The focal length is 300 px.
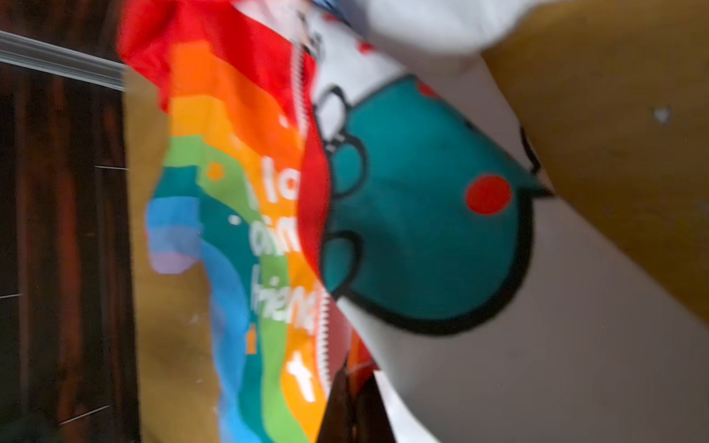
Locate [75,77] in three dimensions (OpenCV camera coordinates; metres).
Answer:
(-0.585, -0.283, 0.619)

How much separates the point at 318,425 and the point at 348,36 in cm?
12.2

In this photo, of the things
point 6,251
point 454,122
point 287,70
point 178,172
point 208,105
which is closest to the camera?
point 454,122

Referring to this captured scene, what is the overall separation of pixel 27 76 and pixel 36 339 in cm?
46.7

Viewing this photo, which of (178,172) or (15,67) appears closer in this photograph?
(178,172)

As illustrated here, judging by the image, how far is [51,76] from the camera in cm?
59.5

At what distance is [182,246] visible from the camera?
0.37 meters

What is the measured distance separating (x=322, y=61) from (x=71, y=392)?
2.540ft

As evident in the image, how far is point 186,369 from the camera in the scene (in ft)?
1.34

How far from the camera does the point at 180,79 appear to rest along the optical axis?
27.2cm

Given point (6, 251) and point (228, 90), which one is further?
point (6, 251)

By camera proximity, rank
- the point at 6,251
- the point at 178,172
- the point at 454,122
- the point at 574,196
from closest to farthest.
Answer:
1. the point at 454,122
2. the point at 574,196
3. the point at 178,172
4. the point at 6,251

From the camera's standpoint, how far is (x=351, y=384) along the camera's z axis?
0.266 feet

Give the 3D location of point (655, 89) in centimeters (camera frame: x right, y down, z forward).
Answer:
(9.8, -4.1, 9.8)

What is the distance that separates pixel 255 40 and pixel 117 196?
2.113 feet

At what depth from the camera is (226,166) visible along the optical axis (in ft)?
0.80

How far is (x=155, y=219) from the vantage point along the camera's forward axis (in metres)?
0.40

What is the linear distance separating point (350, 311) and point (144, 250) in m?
0.59

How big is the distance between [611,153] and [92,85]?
88.8 cm

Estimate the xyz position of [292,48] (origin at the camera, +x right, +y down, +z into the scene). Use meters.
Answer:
(-0.039, -0.101, 0.184)

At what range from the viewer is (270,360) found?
0.21 meters

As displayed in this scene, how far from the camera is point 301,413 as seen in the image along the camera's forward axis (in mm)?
195
